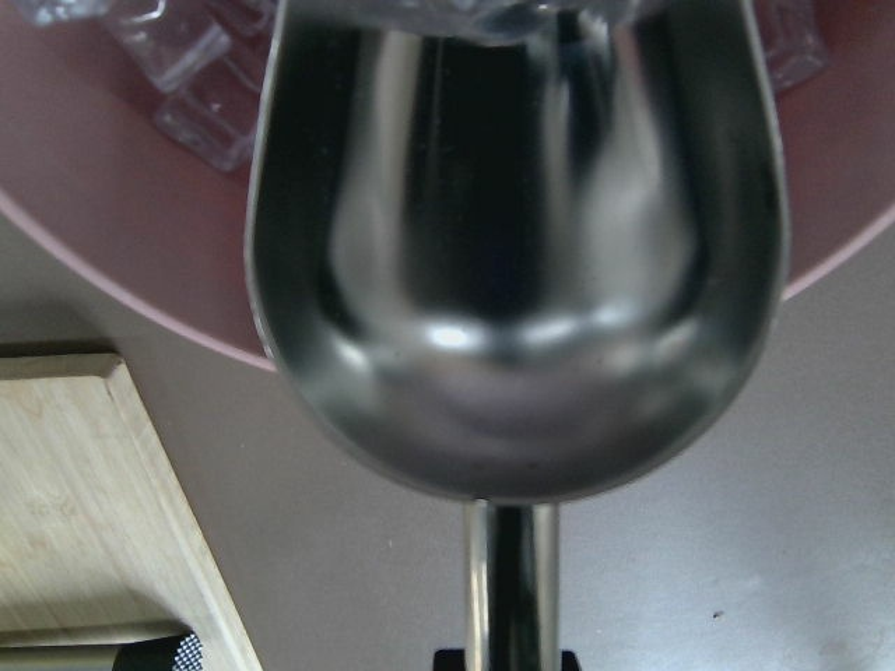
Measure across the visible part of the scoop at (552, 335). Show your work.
True size: about 10.1 cm
Endpoints: (260, 335), (765, 335)
Apparent size = 765 - 260 = 505 px
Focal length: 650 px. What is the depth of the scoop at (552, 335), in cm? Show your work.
Depth = focal length * true size / apparent size = 650 * 10.1 / 505 = 13.0 cm
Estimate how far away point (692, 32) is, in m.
0.129
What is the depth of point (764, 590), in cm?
35.5
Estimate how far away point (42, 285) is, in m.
0.243
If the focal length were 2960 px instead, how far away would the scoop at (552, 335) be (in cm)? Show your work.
Depth = focal length * true size / apparent size = 2960 * 10.1 / 505 = 59.2 cm
